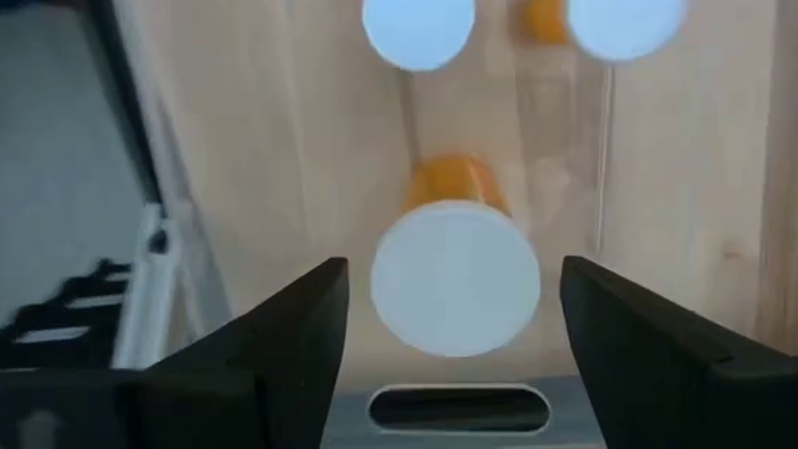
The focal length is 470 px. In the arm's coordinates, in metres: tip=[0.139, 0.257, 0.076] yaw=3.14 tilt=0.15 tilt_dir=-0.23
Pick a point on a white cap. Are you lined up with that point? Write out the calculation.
White cap: pixel (455, 273)
Spot straight below the gripper: (456, 243)
Gap right in the picture ≈ -0.001 m
Gap up in the picture ≈ -0.009 m
Picture right, in the arm's axes = (cos(yaw), sin(yaw)) = (cos(3.14), sin(3.14)) = (-1.000, 0.002)
Picture up, in the arm's axes = (-sin(yaw), cos(yaw)) = (-0.002, -1.000)
Move = gap right × picture right + gap up × picture up = -0.001 × (-1.000, 0.002) + (-0.009) × (-0.002, -1.000) = (0.001, 0.009) m
Target = tip + move = (0.139, 0.257) + (0.001, 0.009) = (0.140, 0.266) m
Length of the move = √(0.001² + 0.009²) = 0.009 m
Lined up (within 0.02 m)? 0.009 < 0.02, so yes
